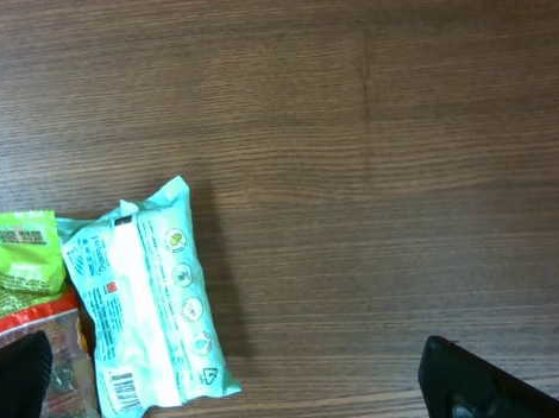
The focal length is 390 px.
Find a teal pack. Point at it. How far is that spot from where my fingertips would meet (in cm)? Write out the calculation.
Where the fingertips would meet: at (234, 354), depth ≈ 9.5 cm
Teal pack: at (129, 251), depth ≈ 20.7 cm
Ahead = object depth − fingertip depth = 20.7 − 9.5 = 11.2 cm
Right of the fingertips ≈ -5.7 cm
Down from the fingertips ≈ -1.4 cm
Straight-line distance = √(ahead² + right² + down²) = √(11.2² + (-5.7)² + (-1.4)²) = 12.6 cm
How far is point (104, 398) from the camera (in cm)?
20.9
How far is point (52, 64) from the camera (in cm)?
23.9
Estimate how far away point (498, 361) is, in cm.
22.9
